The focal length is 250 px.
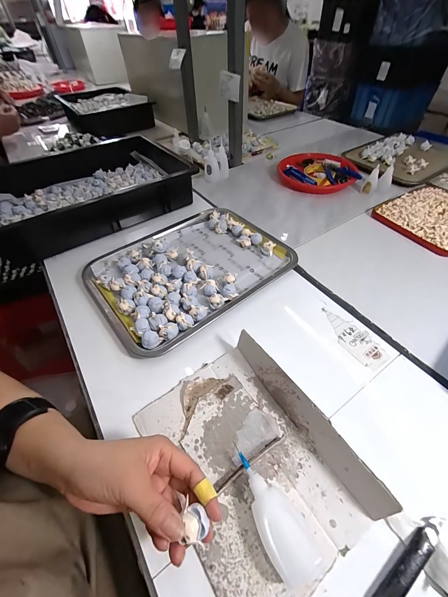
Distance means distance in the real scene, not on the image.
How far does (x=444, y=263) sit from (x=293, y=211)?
11.94 inches

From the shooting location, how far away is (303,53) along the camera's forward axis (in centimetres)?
102.8

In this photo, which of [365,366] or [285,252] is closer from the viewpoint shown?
[365,366]

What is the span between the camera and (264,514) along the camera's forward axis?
0.232 metres

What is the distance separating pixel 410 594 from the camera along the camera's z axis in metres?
0.218

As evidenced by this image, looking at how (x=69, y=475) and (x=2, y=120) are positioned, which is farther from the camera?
(x=2, y=120)

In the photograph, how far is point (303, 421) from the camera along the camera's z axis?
284 mm

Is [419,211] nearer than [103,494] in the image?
No

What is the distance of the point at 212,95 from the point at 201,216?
592mm

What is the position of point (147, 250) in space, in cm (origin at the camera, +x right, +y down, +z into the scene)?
(-14.7, -9.2, 48.6)

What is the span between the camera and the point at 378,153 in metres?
0.740

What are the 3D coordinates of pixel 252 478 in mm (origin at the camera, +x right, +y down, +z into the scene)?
(28, 178, 250)

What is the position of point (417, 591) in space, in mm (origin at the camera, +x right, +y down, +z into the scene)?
(167, 253, 219)

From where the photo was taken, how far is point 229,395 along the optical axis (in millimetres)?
319

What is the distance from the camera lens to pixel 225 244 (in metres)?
0.515

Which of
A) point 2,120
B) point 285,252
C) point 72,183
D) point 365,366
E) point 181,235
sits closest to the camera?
point 365,366

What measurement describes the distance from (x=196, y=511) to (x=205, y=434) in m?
0.085

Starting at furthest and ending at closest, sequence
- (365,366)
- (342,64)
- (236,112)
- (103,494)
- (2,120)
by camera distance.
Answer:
1. (342,64)
2. (2,120)
3. (236,112)
4. (365,366)
5. (103,494)

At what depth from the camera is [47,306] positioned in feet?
2.882

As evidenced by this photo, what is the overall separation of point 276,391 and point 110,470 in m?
0.190

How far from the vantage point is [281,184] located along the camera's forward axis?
65.8 centimetres

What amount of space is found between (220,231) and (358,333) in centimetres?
32.1

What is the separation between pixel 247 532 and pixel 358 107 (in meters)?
2.286
